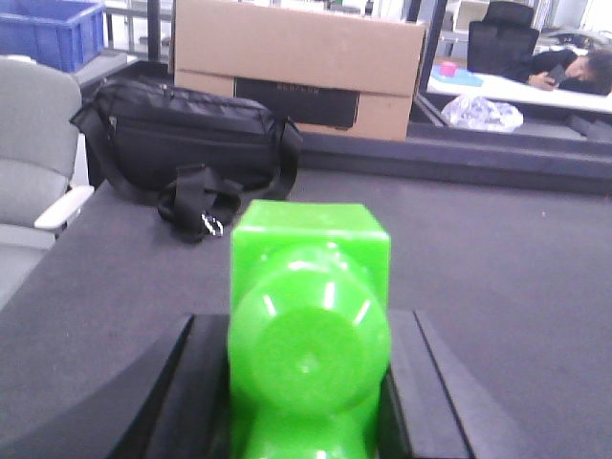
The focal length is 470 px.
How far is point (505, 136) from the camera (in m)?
1.141
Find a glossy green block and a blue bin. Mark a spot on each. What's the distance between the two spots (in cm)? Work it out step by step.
Glossy green block: at (308, 277), depth ≈ 7.9 cm
Blue bin: at (48, 32), depth ≈ 131.7 cm
Difference across the image ≈ 84.9 cm
Depth difference = 131.7 - 7.9 = 123.8 cm
Total distance = √(difference across the image² + depth difference²) = √(84.9² + 123.8²) = 150.1 cm
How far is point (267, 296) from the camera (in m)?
0.078
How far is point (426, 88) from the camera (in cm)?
184.8
